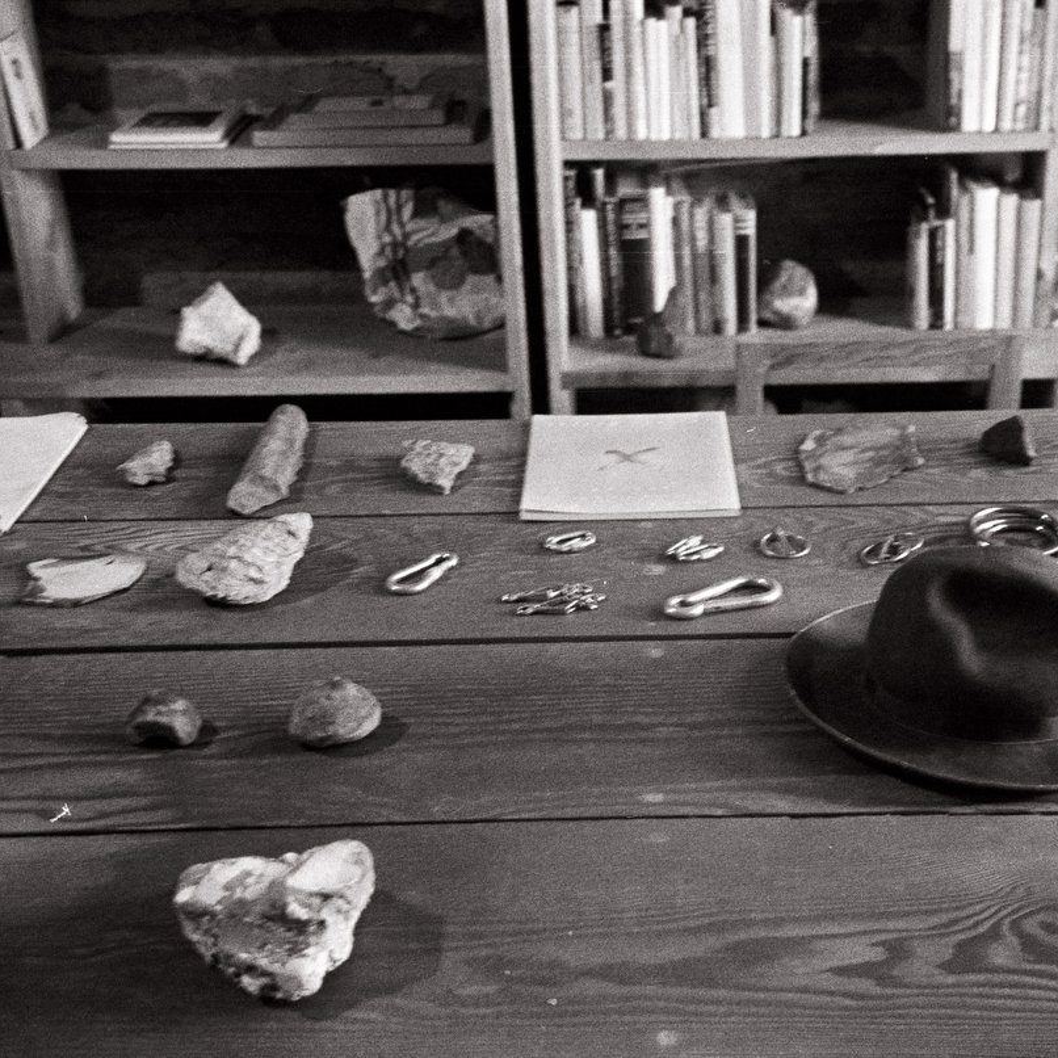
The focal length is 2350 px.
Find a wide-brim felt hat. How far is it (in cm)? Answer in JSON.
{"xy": [991, 759], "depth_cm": 169.8}
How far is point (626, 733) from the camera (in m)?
1.756
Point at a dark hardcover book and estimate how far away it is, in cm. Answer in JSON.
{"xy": [634, 257], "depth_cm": 321.1}
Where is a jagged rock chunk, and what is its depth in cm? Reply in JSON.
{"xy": [276, 915], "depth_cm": 151.4}
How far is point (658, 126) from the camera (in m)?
3.115
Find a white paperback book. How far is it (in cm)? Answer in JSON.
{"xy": [629, 467], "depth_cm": 217.9}
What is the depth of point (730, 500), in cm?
210.6
